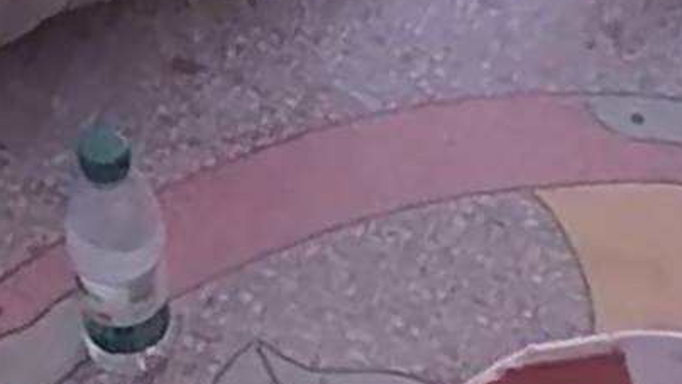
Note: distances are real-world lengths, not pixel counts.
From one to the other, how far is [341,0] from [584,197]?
32.1 centimetres

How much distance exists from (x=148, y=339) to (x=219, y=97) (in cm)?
29.6

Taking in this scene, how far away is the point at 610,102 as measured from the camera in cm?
110.6

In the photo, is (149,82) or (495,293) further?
(149,82)

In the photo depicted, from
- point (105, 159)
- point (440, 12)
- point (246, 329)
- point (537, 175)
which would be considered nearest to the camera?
point (105, 159)

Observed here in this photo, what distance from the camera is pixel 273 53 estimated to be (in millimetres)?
1132

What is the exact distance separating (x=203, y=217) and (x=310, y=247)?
9.4 centimetres

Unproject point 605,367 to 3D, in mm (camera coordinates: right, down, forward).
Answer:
(93, 62, 421)

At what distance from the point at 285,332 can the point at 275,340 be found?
1.1cm

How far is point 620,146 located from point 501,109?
0.11m

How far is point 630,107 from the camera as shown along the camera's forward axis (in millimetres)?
1103

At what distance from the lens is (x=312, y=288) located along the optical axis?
96.3cm

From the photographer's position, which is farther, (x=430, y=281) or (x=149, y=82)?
(x=149, y=82)

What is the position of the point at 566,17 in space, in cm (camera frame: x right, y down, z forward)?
(22.1, -17.1, 117.9)

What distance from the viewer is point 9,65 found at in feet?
3.66

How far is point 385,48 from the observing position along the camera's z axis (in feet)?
3.72

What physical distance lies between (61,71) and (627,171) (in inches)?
20.33

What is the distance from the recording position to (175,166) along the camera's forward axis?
1047mm

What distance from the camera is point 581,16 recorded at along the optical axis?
3.869 ft

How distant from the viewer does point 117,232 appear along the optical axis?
2.638 feet

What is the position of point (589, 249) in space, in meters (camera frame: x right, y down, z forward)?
(0.214, 0.049, 1.030)

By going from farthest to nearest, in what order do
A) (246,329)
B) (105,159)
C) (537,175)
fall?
(537,175)
(246,329)
(105,159)

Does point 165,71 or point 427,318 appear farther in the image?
point 165,71
